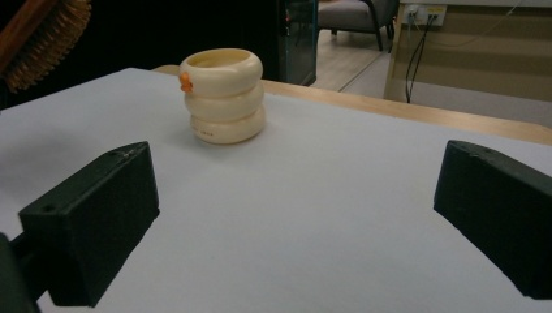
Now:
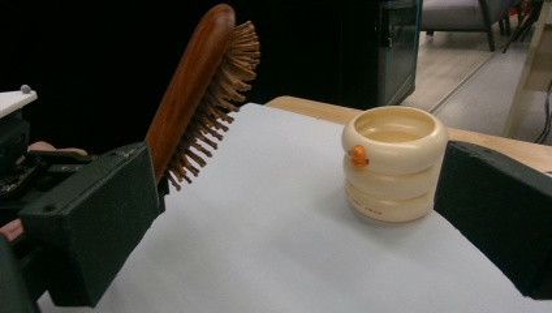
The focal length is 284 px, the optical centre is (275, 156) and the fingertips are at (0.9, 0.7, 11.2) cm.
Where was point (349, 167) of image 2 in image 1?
[186, 98]
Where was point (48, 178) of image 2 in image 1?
out of view
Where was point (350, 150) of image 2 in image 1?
[180, 77]
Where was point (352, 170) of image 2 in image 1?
[187, 99]
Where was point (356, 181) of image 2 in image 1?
[193, 111]
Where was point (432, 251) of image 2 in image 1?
[250, 159]
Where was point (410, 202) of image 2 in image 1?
[235, 124]
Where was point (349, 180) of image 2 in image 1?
[191, 114]
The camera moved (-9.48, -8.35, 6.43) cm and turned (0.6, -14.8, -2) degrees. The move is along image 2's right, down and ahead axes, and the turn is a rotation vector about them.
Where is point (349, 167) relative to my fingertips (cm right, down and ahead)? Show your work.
Same point in image 1: (186, 98)
Lens distortion: small
With the camera's turn undone = (186, 98) rotated by (-0.6, 14.8, 2) degrees = (264, 102)
Disparity in x = 264 - 349 = -85 px
Pixels from centre = 264 - 275 = -11 px
Depth = (focal length * move right - pixels from centre * move ahead) / disparity = (284 * (-9.48) - (-11) * 6.43) / (-85) = (-2692.32 - (-70.73)) / (-85) = -2621.59 / (-85) = 30.8 cm
Right of the camera = (x - centre x) * depth / focal length = (349 - 275) * 30.8 / 284 = 8.0 cm
Down from the camera = (y - centre y) * depth / focal length = (167 - 156) * 30.8 / 284 = 1.2 cm
Offset = (right, down, depth) - fingertips = (8.0, 1.2, 30.8) - (0.9, 0.7, 11.2) = (7.1, 0.5, 19.6) cm
Between the fingers? no
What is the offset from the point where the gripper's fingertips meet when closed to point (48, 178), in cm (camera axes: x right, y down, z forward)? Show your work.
Same point in image 1: out of view, so can't triangulate
Estimated depth ~ 21.5 cm
Right of the camera ~ -17.4 cm
Down from the camera ~ 1.7 cm
Offset = (right, down, depth) - fingertips = (-17.4, 1.7, 21.5) - (0.9, 0.7, 11.2) = (-18.3, 1.0, 10.3) cm
Between the fingers? no
